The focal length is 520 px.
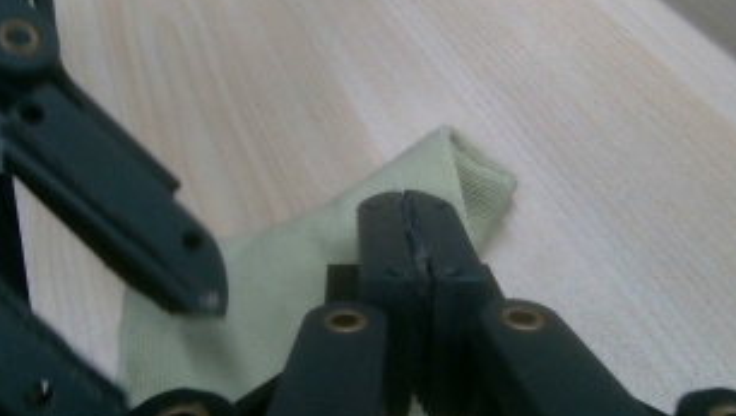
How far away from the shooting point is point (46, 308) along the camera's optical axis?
14.7 centimetres

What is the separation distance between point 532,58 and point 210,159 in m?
0.102

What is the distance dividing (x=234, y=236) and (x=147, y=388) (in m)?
0.045

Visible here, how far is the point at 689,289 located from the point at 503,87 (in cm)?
7.2

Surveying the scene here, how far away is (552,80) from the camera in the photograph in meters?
0.152

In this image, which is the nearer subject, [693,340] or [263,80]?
[693,340]

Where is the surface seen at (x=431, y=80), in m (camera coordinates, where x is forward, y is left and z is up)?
(0.159, -0.019, 0.039)

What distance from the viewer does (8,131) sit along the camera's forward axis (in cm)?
7.2

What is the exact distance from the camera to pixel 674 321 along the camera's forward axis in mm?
119

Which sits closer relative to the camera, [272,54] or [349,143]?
[349,143]

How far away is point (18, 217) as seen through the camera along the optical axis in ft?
0.534

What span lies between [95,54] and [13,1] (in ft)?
0.428

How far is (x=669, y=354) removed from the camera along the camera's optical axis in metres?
0.117

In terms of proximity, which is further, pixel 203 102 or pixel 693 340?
pixel 203 102

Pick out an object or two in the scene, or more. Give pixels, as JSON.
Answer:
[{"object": "cloth", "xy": [289, 260]}]

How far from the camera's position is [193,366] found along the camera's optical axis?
124mm

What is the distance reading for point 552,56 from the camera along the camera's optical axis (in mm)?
156

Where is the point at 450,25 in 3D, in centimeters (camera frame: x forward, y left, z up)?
(16.8, -2.7, 5.9)
